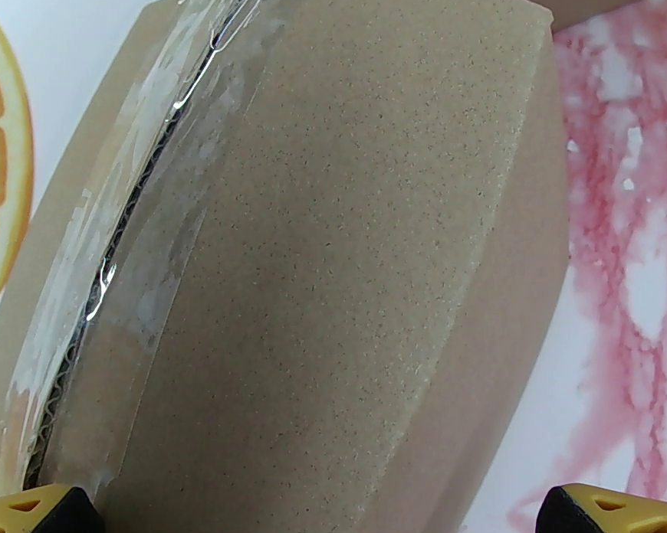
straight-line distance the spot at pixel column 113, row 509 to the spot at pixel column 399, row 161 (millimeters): 96
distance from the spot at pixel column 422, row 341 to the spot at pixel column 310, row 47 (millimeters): 70
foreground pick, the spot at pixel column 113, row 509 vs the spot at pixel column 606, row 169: spot at pixel column 113, row 509
